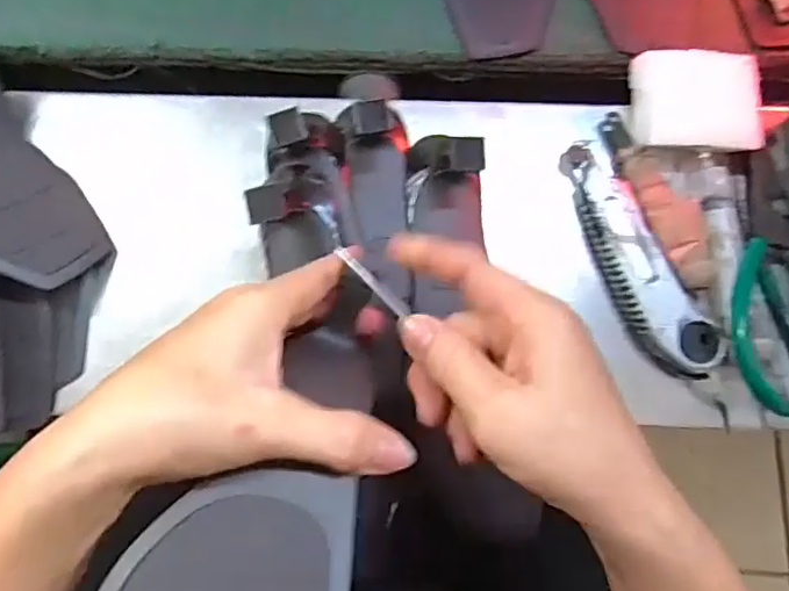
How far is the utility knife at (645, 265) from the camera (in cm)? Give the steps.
Edge pixels: (582, 141), (697, 380)
Real size parallel to the image plane ≈ 16.1 cm
Size in the image = √((697 - 582)² + (380 - 141)²) = 265 px
Focal length ≈ 670 px
Distance from the camera = focal length × real size / size in the image = 670 × 16.1 / 265 = 40.7 cm
